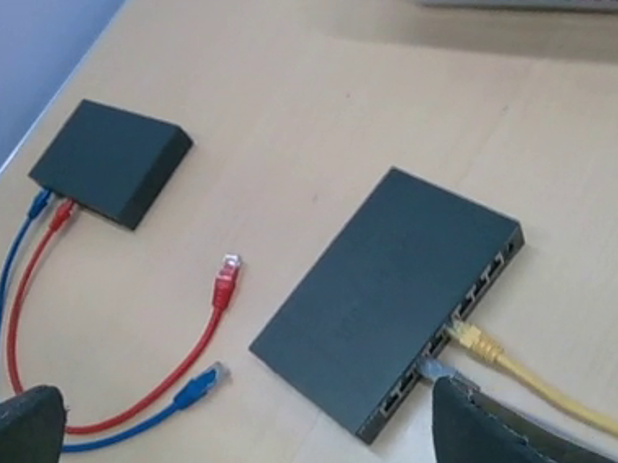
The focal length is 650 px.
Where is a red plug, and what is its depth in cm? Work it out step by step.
Location: (230, 263)
Edge pixels: (218, 311), (232, 255)
Size in pixels = sqrt((232 - 218)**2 + (311 - 255)**2) = 58 px
Physical size ~ 4.4 cm
Depth = focal length * physical size / size in pixels = 650 * 4.4 / 58 = 49.3 cm
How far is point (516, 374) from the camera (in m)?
0.36
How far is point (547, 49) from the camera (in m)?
0.45
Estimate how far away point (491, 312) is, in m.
0.39
